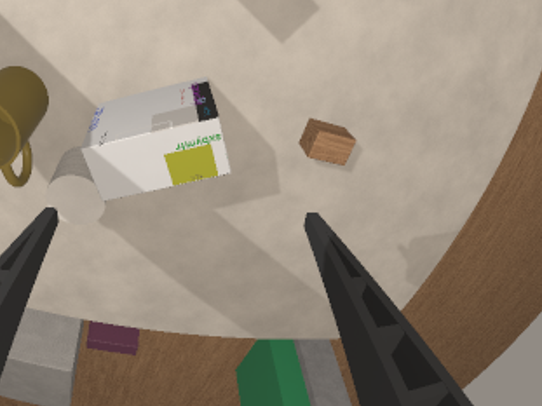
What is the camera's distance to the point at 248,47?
1.081 ft

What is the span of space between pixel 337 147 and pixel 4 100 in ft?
1.00

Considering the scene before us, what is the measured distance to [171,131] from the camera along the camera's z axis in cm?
26.2

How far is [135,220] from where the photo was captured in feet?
1.36

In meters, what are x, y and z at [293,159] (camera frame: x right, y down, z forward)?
(0.025, -0.046, 0.415)

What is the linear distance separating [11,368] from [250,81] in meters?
1.51

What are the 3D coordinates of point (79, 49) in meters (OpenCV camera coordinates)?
(-0.168, -0.135, 0.289)

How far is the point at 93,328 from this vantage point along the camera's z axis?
1581 millimetres

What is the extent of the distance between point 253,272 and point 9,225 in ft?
1.04

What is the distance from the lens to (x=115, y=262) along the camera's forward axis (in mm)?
448

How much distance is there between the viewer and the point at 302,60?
1.148 ft

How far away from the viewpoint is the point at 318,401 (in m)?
1.76

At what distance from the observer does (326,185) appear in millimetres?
449

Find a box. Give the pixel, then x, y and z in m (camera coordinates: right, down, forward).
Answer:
(155, 140), at (-0.082, -0.045, 0.263)

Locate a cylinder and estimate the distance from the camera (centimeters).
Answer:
[74,190], 31.3 centimeters
